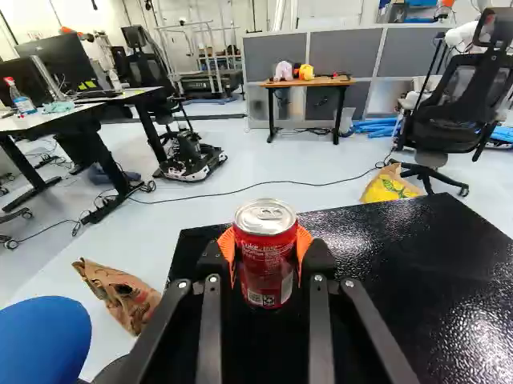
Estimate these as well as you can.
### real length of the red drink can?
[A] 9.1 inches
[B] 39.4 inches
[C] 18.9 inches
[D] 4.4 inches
D

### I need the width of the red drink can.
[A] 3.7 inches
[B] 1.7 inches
B

